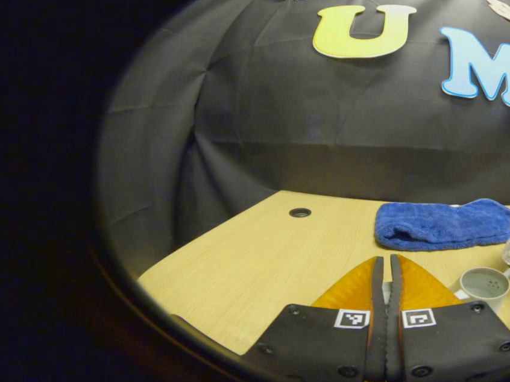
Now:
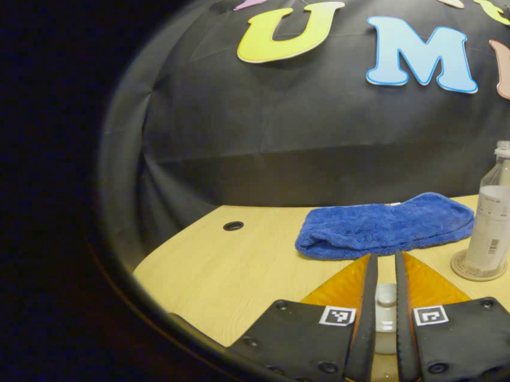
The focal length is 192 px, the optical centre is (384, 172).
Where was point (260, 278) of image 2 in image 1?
[341, 264]
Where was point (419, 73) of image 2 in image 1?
[487, 88]
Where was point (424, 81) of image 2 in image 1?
[491, 96]
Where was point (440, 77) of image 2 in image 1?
[504, 94]
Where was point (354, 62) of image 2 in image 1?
[428, 70]
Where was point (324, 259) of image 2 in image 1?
[402, 249]
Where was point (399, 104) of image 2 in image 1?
[468, 115]
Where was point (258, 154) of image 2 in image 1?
[331, 146]
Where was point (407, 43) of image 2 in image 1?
[476, 58]
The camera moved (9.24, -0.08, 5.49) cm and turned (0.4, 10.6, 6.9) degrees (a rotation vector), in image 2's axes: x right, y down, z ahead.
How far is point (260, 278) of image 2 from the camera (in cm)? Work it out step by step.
In image 1: (341, 264)
Lens distortion: too large to triangulate
Depth ≈ 20.9 cm
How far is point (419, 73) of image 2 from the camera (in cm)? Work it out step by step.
In image 1: (487, 88)
Lens distortion: too large to triangulate
Depth ≈ 51.5 cm
